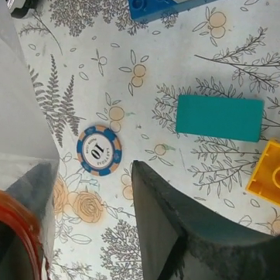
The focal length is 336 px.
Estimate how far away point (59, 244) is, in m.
0.30
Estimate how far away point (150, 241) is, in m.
0.10
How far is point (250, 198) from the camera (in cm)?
21.0
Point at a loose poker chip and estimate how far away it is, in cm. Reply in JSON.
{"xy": [99, 151], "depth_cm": 26.4}
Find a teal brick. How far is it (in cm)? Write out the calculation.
Location: (219, 116)
Endpoints: (176, 114), (261, 121)
Apparent size = √((261 − 176)² + (121 − 114)²) = 85 px
Physical size ≈ 5.0 cm
Distance from the camera = focal length × physical size / apparent size = 336 × 5.0 / 85 = 19.8 cm
